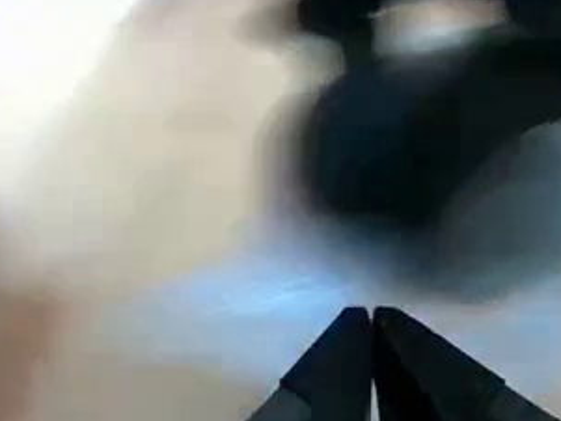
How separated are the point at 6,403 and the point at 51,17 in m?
0.23

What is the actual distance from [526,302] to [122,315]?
16.6cm

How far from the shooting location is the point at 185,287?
0.25 metres

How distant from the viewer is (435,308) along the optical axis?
243mm

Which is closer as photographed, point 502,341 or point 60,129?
point 502,341

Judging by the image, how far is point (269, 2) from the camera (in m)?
0.36

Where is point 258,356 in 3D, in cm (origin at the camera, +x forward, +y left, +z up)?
(23.4, 0.8, -5.7)

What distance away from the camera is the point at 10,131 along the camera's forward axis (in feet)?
1.01

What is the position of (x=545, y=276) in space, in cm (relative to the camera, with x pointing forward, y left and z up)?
(24.9, -11.3, -2.8)

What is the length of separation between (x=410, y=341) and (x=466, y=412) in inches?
0.89

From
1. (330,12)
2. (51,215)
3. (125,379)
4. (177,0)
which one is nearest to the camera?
(330,12)

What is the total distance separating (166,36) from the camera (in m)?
0.35

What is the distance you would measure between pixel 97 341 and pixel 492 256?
16.8 centimetres

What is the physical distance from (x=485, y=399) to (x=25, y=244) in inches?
9.50

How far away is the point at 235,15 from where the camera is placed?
0.36 m

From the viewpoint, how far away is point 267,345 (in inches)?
9.32

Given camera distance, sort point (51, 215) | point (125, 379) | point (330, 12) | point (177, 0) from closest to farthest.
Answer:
point (330, 12) → point (125, 379) → point (51, 215) → point (177, 0)

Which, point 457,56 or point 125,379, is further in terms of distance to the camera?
point 125,379

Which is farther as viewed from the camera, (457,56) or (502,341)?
(502,341)

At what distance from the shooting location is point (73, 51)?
344 millimetres

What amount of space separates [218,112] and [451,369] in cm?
25.1

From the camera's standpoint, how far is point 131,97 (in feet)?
1.05

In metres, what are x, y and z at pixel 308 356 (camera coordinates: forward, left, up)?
(0.082, -0.004, -0.020)
